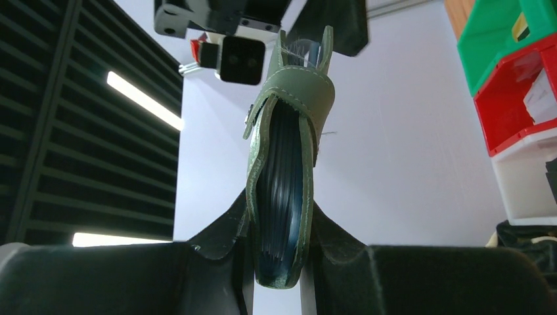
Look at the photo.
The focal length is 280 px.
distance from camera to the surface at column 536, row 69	0.431 metres
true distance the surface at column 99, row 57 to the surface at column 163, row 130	0.700 metres
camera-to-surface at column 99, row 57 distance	2.115 metres
